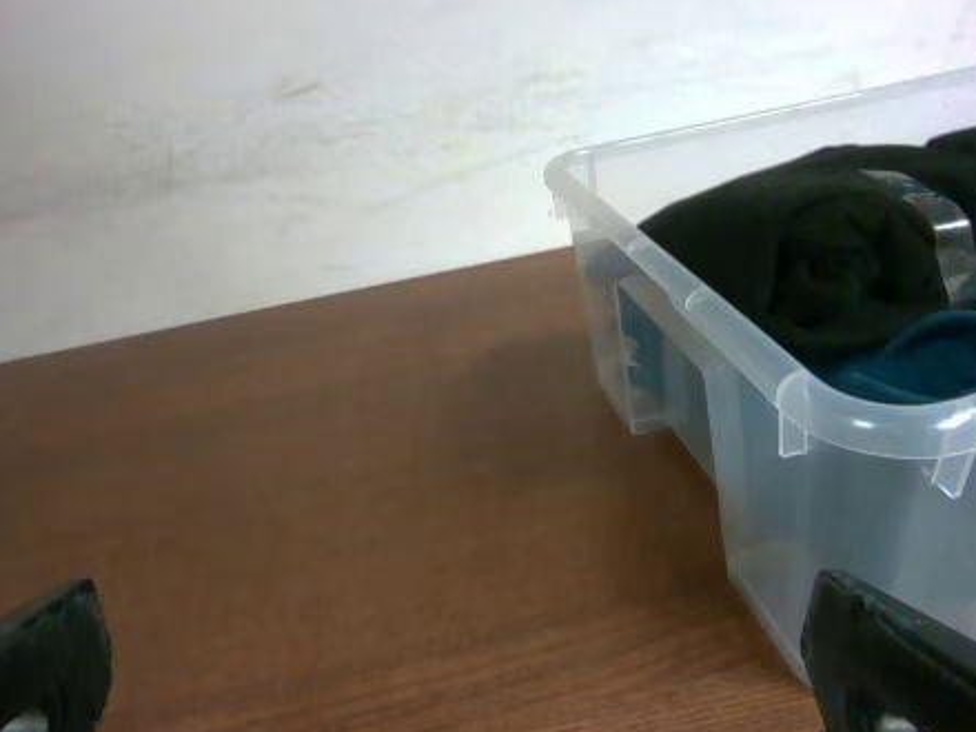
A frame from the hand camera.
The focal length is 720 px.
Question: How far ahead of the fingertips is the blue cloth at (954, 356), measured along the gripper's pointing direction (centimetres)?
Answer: Approx. 15.3 cm.

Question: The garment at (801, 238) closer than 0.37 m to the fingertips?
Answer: Yes

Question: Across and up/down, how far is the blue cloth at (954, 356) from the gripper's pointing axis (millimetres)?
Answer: Move the gripper 172 mm to the right and 36 mm down.

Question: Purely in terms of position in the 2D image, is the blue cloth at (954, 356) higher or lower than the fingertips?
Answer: The blue cloth at (954, 356) is higher in the 2D image.

